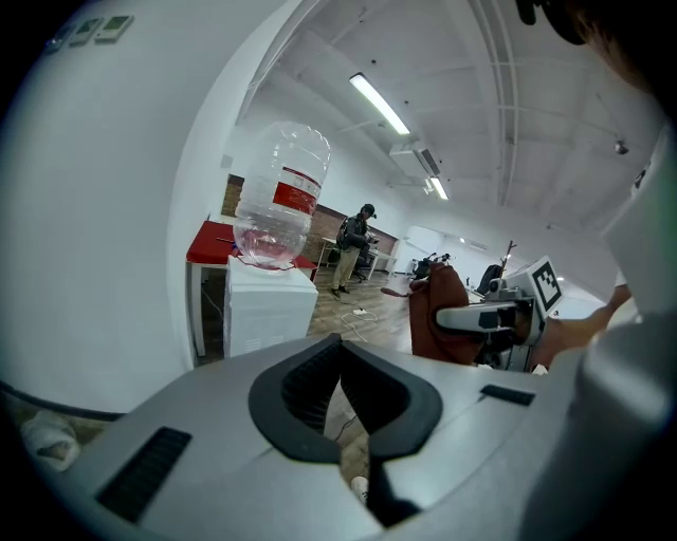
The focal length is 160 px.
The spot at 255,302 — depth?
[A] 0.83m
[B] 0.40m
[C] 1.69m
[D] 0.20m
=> B
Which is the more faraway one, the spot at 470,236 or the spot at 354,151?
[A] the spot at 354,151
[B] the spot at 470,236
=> B
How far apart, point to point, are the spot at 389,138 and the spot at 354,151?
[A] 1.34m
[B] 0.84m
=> B
